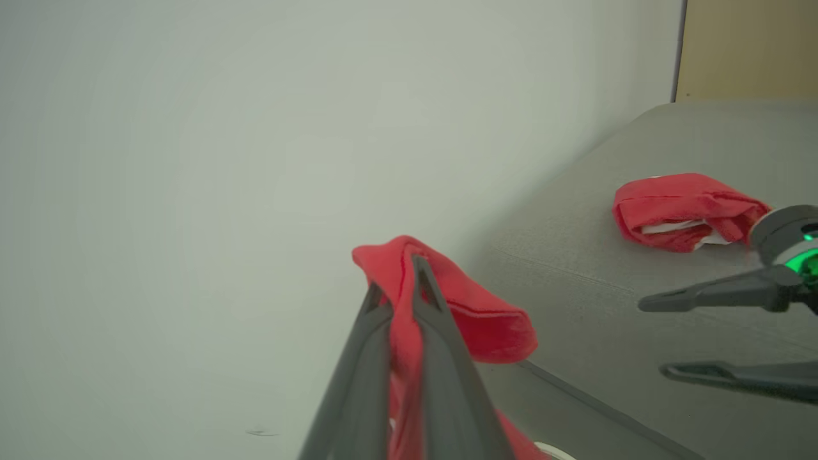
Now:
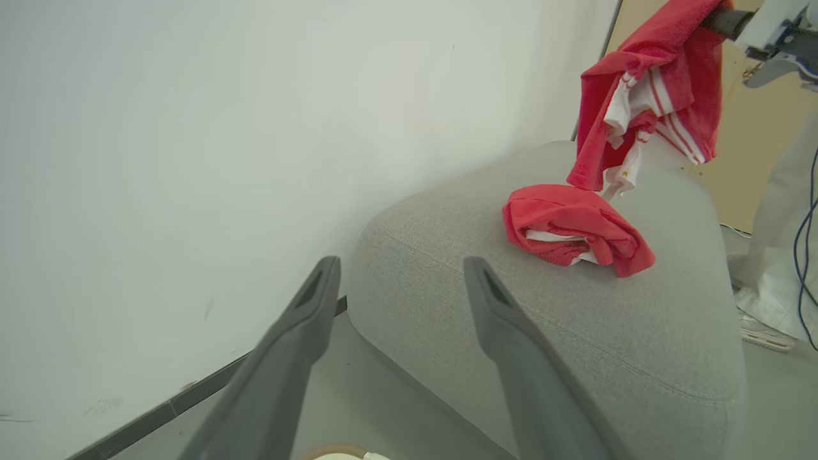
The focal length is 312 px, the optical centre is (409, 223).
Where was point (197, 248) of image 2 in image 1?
[358, 293]
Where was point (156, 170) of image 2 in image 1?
[325, 243]
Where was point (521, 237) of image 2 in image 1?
[637, 235]
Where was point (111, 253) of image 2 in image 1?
[307, 308]
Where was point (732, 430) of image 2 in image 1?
out of view
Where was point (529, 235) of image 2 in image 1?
[645, 230]
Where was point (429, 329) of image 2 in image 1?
[564, 331]
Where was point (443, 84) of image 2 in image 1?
[518, 99]
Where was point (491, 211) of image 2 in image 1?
[598, 212]
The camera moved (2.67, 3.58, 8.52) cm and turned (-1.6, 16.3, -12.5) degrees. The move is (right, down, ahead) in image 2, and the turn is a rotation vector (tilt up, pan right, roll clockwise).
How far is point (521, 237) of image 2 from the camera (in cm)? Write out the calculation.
Same point in image 1: (637, 235)
Lens distortion: small
Without the rotation = (637, 235) rotated by (1.6, -16.3, 12.5) degrees = (516, 259)
Parallax in y = 259 - 237 = 22 px
Pixels from centre = 259 - 223 = 36 px
Depth = (focal length * move down - pixels from centre * move ahead) / parallax = (312 * 3.58 - 36 * 8.52) / 22 = (1116.96 - 306.72) / 22 = 810.24 / 22 = 36.8 cm
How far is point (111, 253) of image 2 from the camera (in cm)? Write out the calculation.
Same point in image 1: (307, 308)
Lens distortion: too large to triangulate
Depth ≈ 34.8 cm
